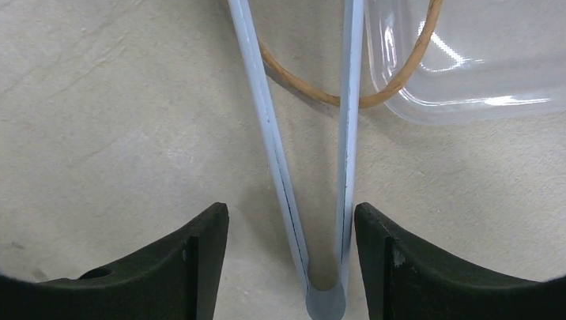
Between pixel 410,48 and pixel 66,1, how far is it? [cm] Answer in JSON. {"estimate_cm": 15.5}
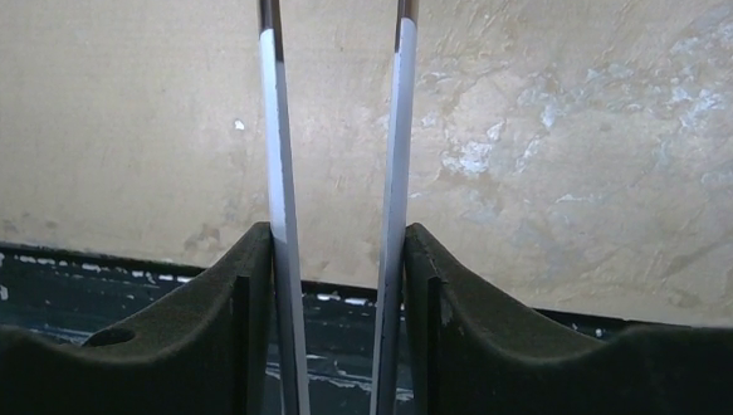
Between pixel 204,147 and pixel 117,181, how far is it? [cm] Answer in JSON. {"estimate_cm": 6.8}
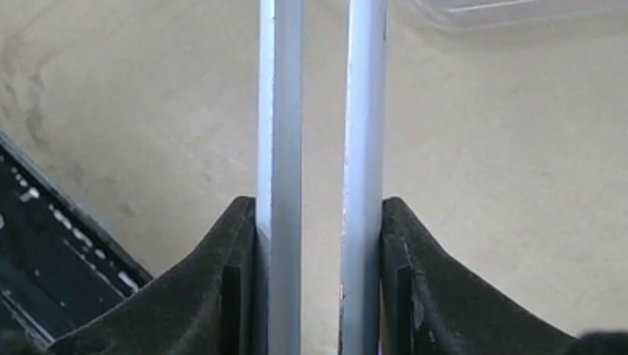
Between pixel 67,8 and pixel 229,132, how far is it? [cm] Answer in JSON. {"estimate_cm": 11.4}
